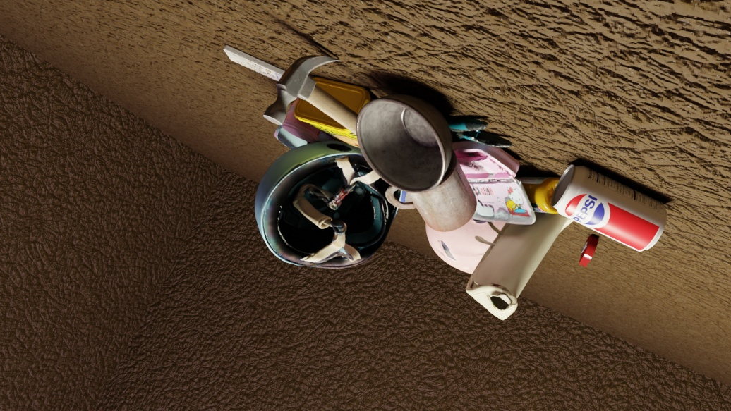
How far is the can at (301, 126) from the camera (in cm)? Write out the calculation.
Edge pixels: (290, 104), (313, 142)
True span ≈ 7.7 cm
Span in pixels = √((313 − 290)² + (142 − 104)²) = 44 px
Focal length ≈ 650 px
Depth = focal length × true span ÷ span in pixels = 650 × 7.7 ÷ 44 = 113.8 cm
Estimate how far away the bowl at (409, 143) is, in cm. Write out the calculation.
Edge pixels: (404, 95), (404, 190)
True span ≈ 13.0 cm
Span in pixels = 190 − 95 = 95 px
Depth = focal length × true span ÷ span in pixels = 650 × 13.0 ÷ 95 = 88.9 cm
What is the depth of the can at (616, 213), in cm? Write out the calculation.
Edge pixels: (557, 183), (662, 232)
True span ≈ 15.0 cm
Span in pixels = √((662 − 557)² + (232 − 183)²) = 116 px
Depth = focal length × true span ÷ span in pixels = 650 × 15.0 ÷ 116 = 84.1 cm
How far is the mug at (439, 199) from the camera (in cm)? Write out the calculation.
Edge pixels: (389, 201), (461, 170)
True span ≈ 11.8 cm
Span in pixels = √((461 − 389)² + (201 − 170)²) = 78 px
Depth = focal length × true span ÷ span in pixels = 650 × 11.8 ÷ 78 = 98.3 cm
